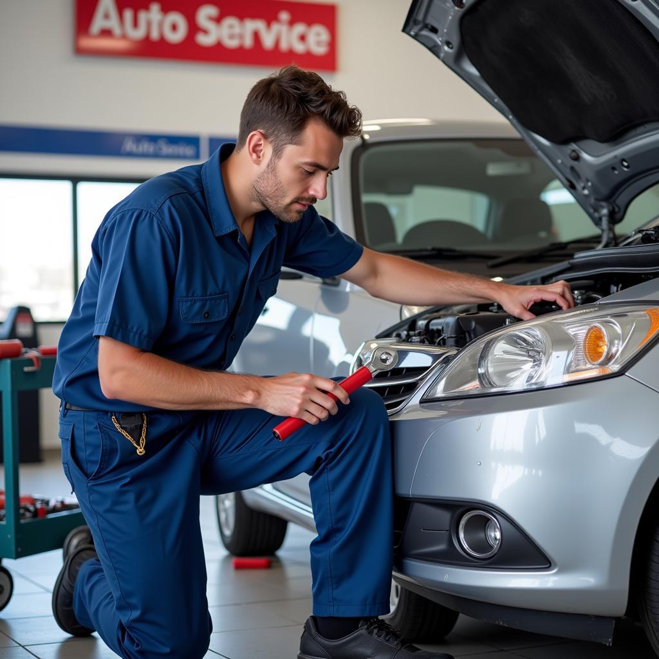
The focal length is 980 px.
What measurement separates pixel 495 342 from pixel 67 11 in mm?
8538

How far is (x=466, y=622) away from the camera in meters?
2.88

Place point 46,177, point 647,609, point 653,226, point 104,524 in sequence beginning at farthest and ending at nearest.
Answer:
point 46,177, point 653,226, point 104,524, point 647,609

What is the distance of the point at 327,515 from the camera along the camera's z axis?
2.20m

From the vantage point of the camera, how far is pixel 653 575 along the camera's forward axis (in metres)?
1.80

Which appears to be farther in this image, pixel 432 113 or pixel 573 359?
pixel 432 113

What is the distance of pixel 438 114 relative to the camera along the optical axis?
10.7 meters

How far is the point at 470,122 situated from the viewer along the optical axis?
12.7 feet

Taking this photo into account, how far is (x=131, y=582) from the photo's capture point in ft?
7.07

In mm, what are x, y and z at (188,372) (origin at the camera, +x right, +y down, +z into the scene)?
(-298, 92, 2080)

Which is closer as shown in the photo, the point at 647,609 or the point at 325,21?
the point at 647,609

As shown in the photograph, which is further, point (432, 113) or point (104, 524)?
point (432, 113)

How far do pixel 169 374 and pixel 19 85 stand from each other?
26.1 ft

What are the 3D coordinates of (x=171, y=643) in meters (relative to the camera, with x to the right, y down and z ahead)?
(-0.35, 0.69, 2.16)

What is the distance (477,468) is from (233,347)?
746mm

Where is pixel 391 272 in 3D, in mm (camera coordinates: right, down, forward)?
(172, -157, 2711)

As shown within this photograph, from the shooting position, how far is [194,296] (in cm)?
217

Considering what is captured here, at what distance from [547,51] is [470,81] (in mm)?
319

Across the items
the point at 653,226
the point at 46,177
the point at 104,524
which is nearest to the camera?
the point at 104,524

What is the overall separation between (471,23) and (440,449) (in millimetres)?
1340

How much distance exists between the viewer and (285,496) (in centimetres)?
317

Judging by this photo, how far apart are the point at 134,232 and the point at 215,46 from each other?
8.31m

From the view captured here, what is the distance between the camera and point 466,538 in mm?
1976
